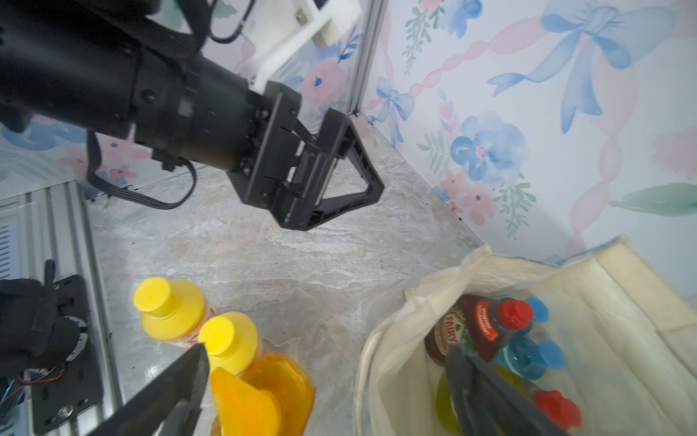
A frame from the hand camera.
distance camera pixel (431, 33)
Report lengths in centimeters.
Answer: ~52.6 centimeters
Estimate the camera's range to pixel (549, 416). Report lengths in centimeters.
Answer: ~24.0 centimeters
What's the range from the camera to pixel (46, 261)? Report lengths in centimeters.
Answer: ~41.2 centimeters
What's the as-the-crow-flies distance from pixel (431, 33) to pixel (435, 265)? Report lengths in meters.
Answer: ~0.468 meters
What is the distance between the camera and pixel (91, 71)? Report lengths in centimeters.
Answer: ~10.4 centimeters
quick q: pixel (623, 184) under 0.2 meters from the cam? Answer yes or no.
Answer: No
